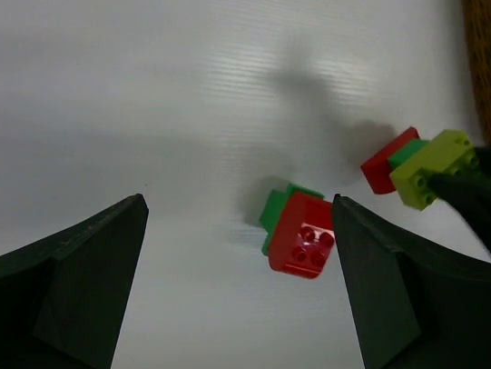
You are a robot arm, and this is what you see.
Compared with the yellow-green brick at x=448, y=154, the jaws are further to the left in the image.
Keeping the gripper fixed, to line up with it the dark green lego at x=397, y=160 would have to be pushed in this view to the left.
